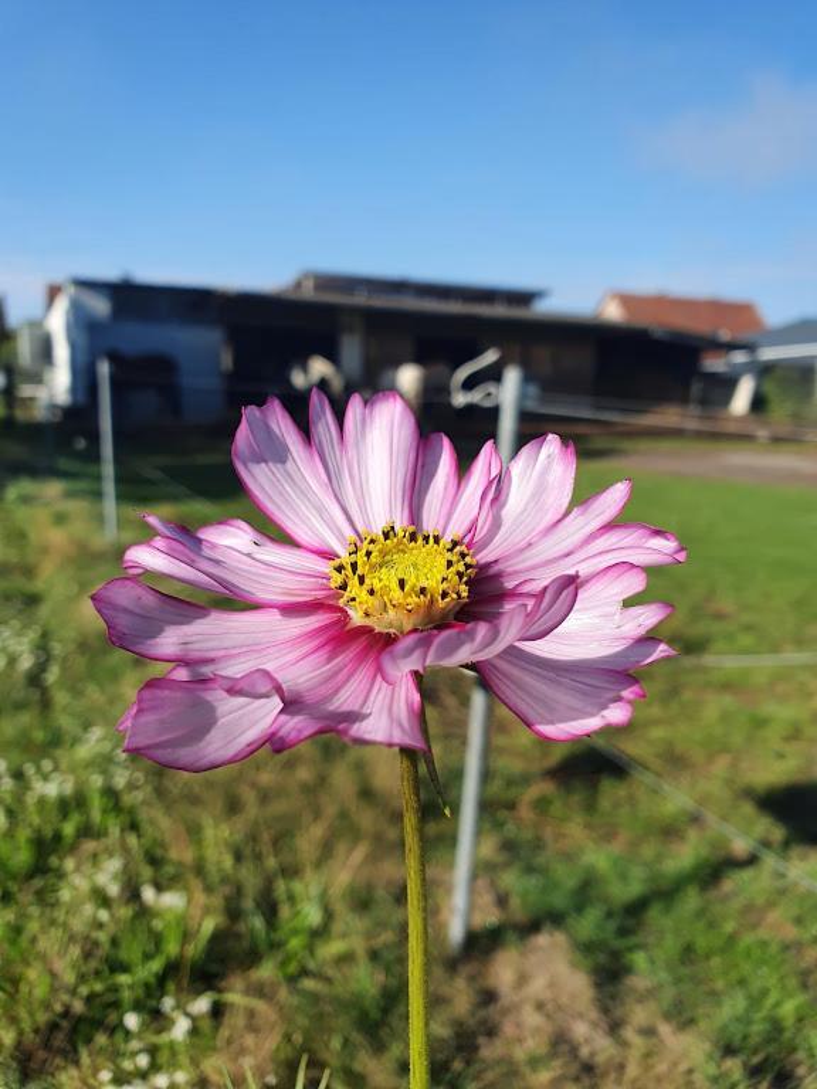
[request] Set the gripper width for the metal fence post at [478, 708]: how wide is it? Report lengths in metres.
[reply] 0.04 m
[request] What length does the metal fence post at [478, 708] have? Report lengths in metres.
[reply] 1.30 m
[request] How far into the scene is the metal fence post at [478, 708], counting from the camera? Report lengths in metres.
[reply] 2.77 m
